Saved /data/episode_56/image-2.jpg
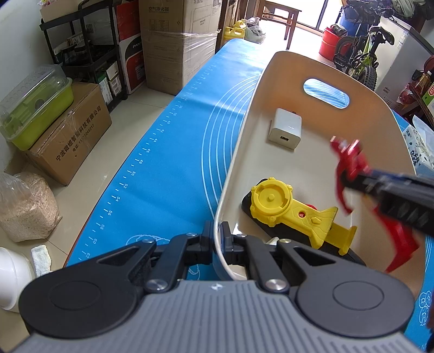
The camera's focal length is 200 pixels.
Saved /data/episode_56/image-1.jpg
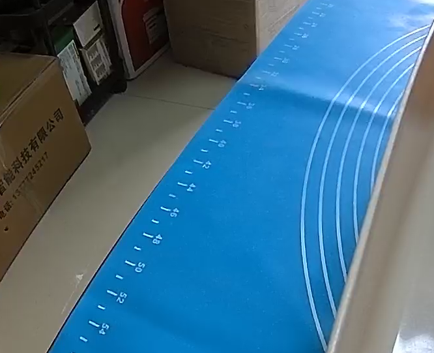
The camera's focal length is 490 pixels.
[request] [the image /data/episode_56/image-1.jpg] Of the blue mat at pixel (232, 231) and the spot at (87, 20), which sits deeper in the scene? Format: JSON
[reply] {"result": "spot at (87, 20)"}
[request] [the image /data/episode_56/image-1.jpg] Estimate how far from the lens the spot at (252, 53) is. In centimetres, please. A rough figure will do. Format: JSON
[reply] {"result_cm": 104}
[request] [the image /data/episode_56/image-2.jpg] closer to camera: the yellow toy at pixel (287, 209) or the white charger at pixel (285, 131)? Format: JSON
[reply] {"result": "yellow toy"}
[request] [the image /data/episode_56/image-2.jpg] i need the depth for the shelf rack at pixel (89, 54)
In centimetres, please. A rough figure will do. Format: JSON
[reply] {"result_cm": 61}
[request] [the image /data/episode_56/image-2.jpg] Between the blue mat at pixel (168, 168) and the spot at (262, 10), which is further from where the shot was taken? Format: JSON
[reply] {"result": "spot at (262, 10)"}
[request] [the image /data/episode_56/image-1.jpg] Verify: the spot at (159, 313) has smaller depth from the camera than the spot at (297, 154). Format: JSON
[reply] {"result": true}
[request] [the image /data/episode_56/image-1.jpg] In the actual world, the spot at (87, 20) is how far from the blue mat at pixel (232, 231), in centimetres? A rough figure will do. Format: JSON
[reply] {"result_cm": 85}
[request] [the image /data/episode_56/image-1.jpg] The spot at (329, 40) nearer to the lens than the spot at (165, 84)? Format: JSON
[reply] {"result": true}
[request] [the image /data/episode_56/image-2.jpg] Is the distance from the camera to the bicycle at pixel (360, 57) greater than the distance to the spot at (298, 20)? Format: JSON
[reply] {"result": false}
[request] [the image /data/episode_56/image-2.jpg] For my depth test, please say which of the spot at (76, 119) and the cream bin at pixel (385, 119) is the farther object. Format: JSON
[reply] {"result": "spot at (76, 119)"}
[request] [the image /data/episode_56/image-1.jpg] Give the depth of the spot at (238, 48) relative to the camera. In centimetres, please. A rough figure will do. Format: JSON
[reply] {"result_cm": 106}
